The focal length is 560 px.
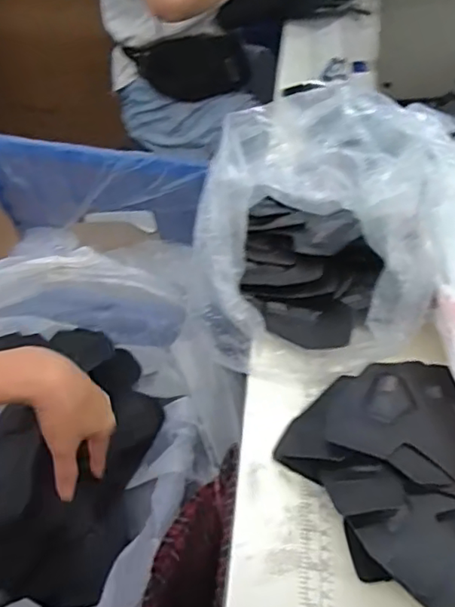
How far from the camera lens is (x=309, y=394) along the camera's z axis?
49.4 centimetres

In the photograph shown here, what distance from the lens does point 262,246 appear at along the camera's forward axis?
0.583m

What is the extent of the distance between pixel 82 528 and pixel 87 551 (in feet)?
0.078

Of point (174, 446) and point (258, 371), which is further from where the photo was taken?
point (174, 446)

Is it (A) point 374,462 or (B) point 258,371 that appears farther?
(B) point 258,371

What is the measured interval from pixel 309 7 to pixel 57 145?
0.626m

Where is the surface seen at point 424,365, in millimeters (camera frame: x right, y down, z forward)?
(175, 54, 503)

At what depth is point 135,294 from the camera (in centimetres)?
78.6

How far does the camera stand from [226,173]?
0.552 metres

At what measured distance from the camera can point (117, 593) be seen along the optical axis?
0.520 meters

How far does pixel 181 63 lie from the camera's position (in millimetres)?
1203

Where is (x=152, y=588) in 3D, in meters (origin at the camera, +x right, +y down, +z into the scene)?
(-0.061, 0.231, 0.469)

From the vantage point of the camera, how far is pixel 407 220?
472 millimetres

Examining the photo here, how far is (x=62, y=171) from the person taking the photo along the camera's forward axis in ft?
3.829

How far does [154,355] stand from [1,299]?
21.7cm

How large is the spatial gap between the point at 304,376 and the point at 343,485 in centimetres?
11.9

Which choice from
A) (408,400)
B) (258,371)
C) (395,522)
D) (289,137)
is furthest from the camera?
(289,137)

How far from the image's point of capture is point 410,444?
1.398 feet

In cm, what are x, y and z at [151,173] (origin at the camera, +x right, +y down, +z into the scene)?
(-15.8, -27.0, 113.1)

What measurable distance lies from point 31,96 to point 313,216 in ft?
5.368

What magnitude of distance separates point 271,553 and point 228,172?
0.344 meters

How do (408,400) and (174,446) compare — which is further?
(174,446)

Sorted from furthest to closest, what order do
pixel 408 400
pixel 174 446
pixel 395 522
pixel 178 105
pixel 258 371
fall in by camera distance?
1. pixel 178 105
2. pixel 174 446
3. pixel 258 371
4. pixel 408 400
5. pixel 395 522
